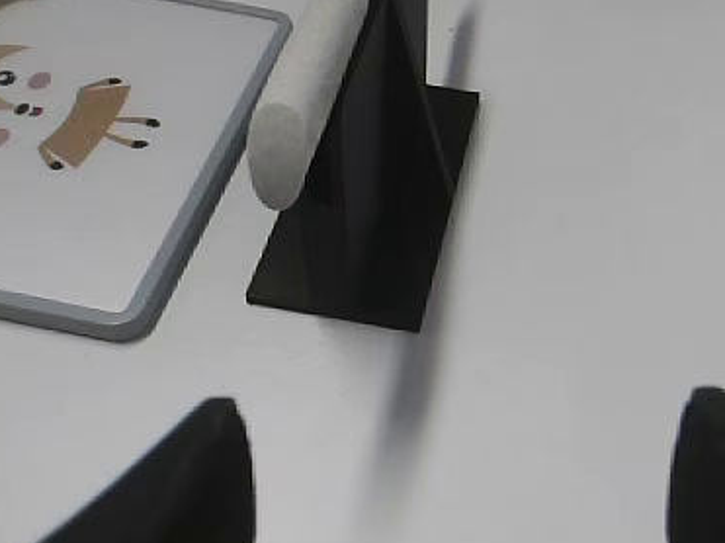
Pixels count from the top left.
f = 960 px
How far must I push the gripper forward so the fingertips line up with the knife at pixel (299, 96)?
That'd be 7.3in.
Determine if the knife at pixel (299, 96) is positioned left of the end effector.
yes
